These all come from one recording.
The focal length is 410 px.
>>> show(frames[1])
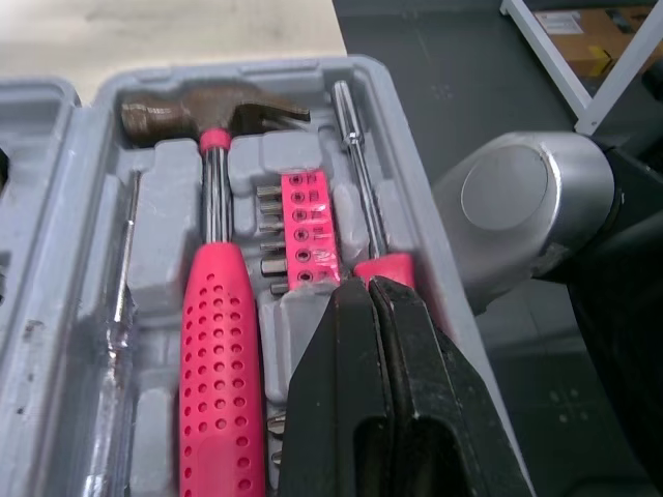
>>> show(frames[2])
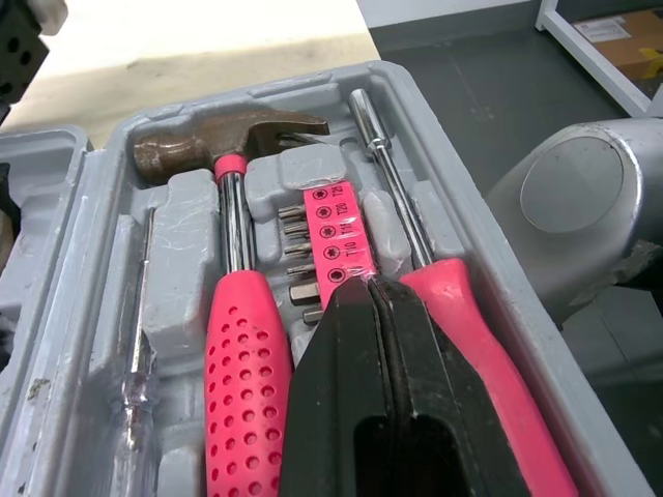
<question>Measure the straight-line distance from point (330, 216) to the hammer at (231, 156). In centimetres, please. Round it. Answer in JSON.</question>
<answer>{"value_cm": 5}</answer>
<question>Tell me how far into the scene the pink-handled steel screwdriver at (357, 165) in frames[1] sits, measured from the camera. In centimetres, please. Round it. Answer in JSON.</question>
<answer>{"value_cm": 15}</answer>
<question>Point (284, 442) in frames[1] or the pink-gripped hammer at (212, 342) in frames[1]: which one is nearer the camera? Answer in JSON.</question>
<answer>{"value": "point (284, 442) in frames[1]"}</answer>
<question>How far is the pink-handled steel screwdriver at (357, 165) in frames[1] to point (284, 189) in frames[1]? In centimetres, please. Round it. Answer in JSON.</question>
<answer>{"value_cm": 3}</answer>
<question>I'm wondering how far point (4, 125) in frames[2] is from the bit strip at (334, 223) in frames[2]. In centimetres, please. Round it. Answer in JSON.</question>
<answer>{"value_cm": 18}</answer>
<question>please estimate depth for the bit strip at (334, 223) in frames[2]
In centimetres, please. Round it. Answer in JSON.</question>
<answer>{"value_cm": 11}</answer>
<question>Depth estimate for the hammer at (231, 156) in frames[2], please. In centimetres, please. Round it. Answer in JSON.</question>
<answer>{"value_cm": 14}</answer>
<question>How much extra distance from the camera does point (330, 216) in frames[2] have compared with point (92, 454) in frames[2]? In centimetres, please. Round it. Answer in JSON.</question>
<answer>{"value_cm": 3}</answer>
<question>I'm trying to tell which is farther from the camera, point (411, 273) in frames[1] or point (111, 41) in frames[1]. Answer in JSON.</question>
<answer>{"value": "point (111, 41) in frames[1]"}</answer>
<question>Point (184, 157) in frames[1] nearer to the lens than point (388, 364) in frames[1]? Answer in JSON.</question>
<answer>{"value": false}</answer>
